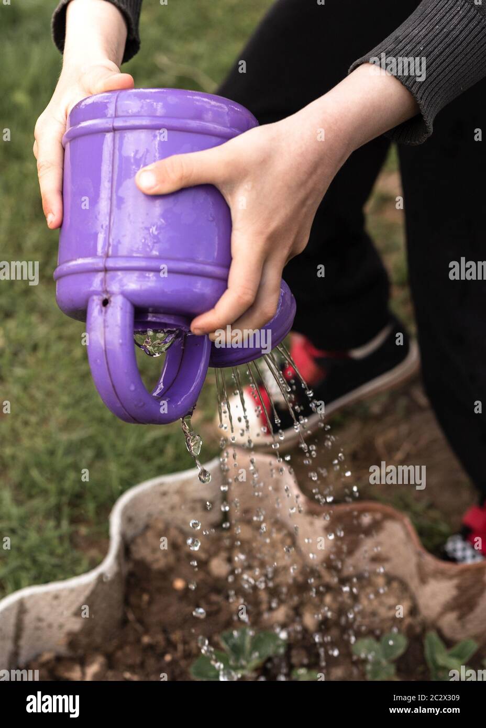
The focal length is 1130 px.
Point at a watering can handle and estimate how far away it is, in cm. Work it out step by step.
Position in the image: (127, 373)
Edge pixels: (87, 319), (191, 409)
Apparent size = sqrt((191 - 87)^2 + (409 - 319)^2) = 138 px
Physical size: about 8.2 cm
Distance from the camera = focal length * physical size / apparent size = 1130 * 8.2 / 138 = 67.1 cm
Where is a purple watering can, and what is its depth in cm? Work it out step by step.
Position in the image: (147, 246)
Edge pixels: (138, 89), (158, 421)
Apparent size = sqrt((158 - 138)^2 + (421 - 89)^2) = 333 px
Physical size: about 19.6 cm
Distance from the camera = focal length * physical size / apparent size = 1130 * 19.6 / 333 = 66.5 cm
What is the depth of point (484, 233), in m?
0.946
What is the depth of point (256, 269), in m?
0.675
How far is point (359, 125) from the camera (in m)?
0.694
